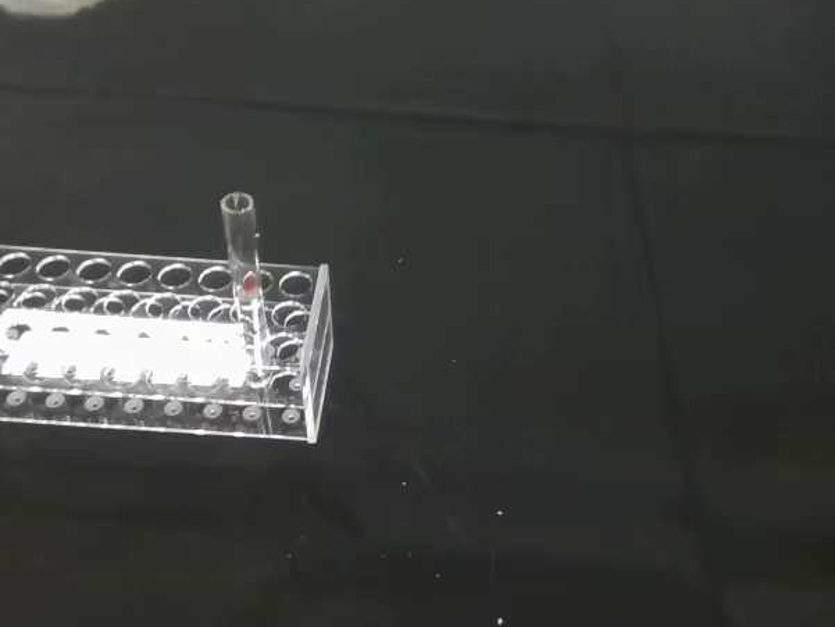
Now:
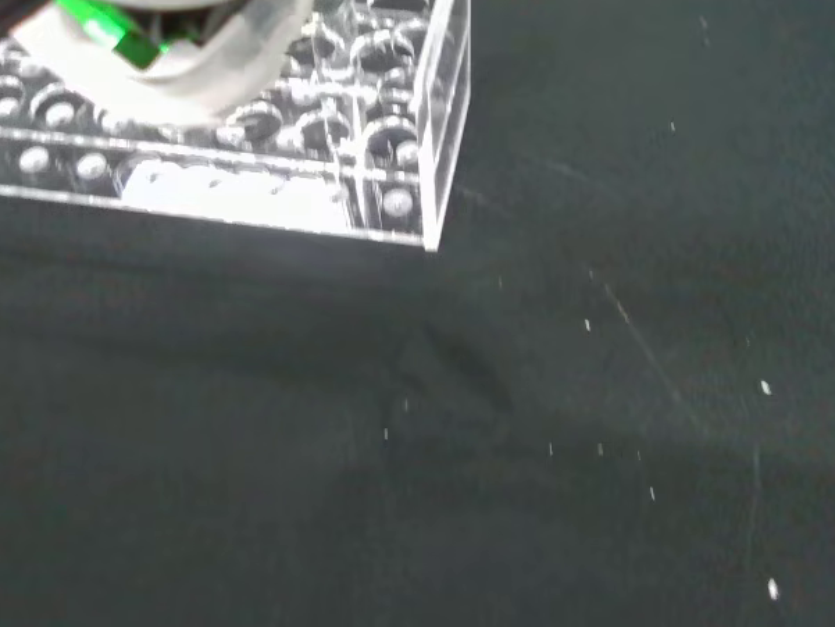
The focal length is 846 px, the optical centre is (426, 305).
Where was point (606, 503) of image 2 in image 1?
[413, 586]
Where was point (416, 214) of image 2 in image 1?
[302, 422]
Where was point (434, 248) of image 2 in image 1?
[314, 441]
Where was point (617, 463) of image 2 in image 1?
[419, 563]
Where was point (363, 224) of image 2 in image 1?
[271, 431]
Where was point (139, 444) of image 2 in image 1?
[143, 575]
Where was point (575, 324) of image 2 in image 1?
[395, 483]
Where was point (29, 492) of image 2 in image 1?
[79, 609]
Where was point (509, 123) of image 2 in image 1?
[357, 360]
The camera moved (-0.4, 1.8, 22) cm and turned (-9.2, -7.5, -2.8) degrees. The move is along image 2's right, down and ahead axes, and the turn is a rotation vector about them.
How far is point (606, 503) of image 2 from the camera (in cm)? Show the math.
Match in image 1: (413, 586)
Lens distortion: small
With the camera's turn undone = (413, 586) rotated by (9.2, 7.5, 2.8) degrees = (513, 444)
Shift in x = 513 − 606 = -93 px
Pixels from centre = 513 − 426 = 87 px
Depth = (focal length × move right − pixels from centre × move ahead) / shift = (846 × (-0.4) − 87 × 22) / (-93) = (-338.4 − 1914) / (-93) = -2252.4 / (-93) = 24.2 cm
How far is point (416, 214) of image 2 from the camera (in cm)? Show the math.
Match in image 1: (302, 422)
Lens distortion: small
With the camera's turn undone = (302, 422) rotated by (9.2, 7.5, 2.8) degrees = (412, 281)
Shift in y = 281 − 214 = 67 px
Pixels from centre = 281 − 305 = -24 px
Depth = (focal length × move down − pixels from centre × move ahead) / shift = (846 × 1.8 − (-24) × 22) / 67 = (1522.8 − (-528)) / 67 = 2050.8 / 67 = 30.6 cm
